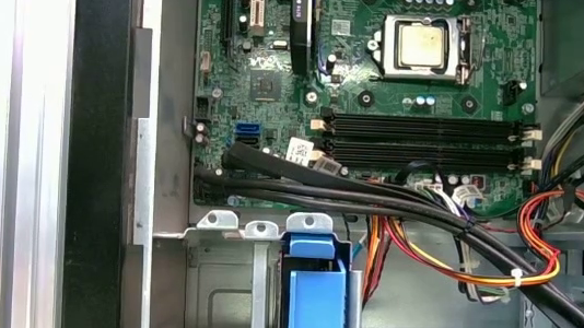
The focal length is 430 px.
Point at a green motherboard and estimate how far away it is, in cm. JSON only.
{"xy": [247, 83], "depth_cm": 30.4}
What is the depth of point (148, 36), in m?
0.15
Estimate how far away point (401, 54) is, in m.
0.31
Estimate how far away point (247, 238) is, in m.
0.16
